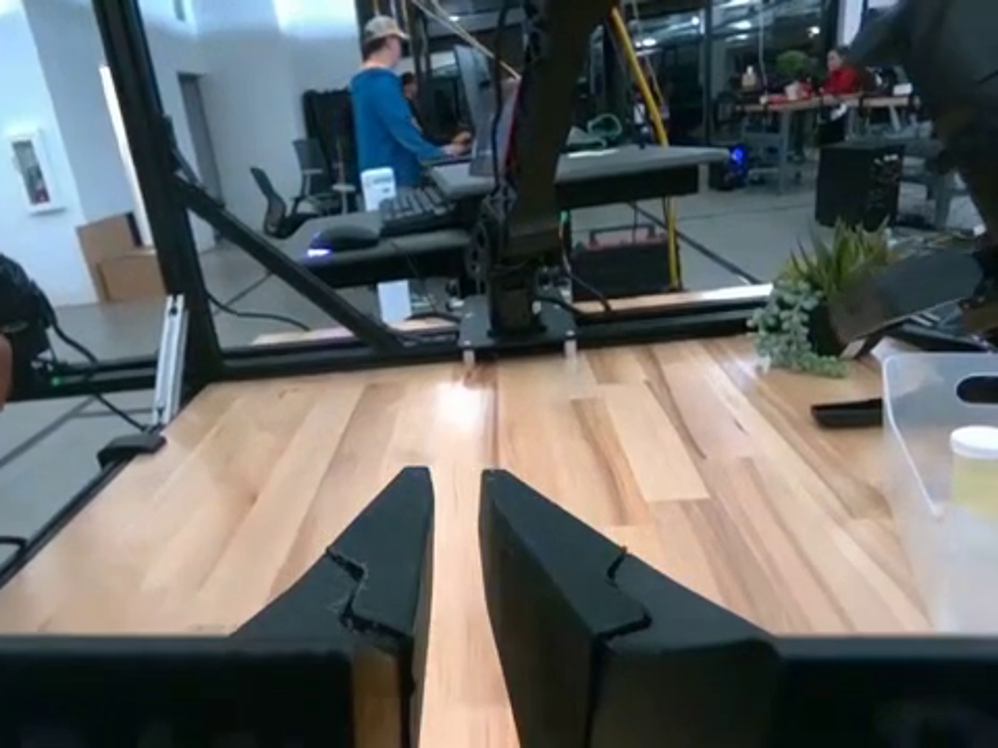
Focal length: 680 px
fingertips—the small medicine bottle near <988, 447> distance? A rough figure will do. Reply in plain English.
The small medicine bottle near <988, 447> sits 355 millimeters from the gripper's fingertips.
